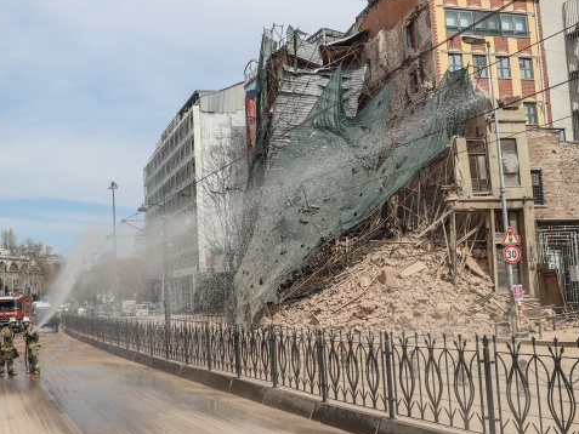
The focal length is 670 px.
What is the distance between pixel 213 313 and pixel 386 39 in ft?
68.3

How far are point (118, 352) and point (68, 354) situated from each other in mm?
2607

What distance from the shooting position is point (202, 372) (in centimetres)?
1662

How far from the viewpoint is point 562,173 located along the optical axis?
124ft

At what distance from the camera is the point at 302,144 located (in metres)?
32.6

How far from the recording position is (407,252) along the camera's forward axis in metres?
28.3

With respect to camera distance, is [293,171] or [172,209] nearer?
[293,171]

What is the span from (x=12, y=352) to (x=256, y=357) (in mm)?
8512

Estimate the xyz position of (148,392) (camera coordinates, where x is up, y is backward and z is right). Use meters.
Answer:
(-3.91, -14.76, -3.14)

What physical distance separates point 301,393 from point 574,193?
30668mm

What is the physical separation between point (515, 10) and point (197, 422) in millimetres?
38072

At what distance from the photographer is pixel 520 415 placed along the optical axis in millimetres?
7325

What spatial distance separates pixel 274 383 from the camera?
12975 mm

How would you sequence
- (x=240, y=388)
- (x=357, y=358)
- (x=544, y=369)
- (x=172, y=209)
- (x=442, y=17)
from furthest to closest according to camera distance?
(x=172, y=209) → (x=442, y=17) → (x=240, y=388) → (x=357, y=358) → (x=544, y=369)

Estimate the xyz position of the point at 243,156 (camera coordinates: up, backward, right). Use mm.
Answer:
(4454, -49857, -3446)

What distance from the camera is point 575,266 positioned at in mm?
34904

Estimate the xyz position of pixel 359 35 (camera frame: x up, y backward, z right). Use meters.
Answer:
(12.30, -46.21, 4.74)

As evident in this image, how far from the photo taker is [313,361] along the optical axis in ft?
38.4

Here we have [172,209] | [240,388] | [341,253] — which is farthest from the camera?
[172,209]

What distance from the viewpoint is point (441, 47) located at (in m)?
39.8

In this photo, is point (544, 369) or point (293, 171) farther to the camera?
point (293, 171)

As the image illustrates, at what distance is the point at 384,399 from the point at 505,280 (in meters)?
21.7

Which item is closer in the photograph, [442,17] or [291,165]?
[291,165]
